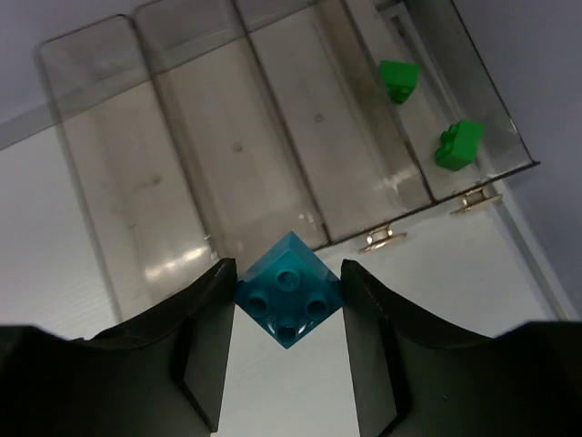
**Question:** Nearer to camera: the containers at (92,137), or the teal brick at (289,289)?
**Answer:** The teal brick is nearer the lens.

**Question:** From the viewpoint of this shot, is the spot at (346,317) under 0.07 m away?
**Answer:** no

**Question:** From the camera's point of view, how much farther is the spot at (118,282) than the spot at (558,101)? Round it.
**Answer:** The spot at (118,282) sits 0.05 m further back.

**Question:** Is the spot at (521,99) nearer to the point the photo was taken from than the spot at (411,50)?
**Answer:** yes

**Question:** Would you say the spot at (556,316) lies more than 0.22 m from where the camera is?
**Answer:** yes

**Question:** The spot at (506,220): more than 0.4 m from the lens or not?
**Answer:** no

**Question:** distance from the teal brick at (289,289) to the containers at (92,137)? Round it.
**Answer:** 0.29 m

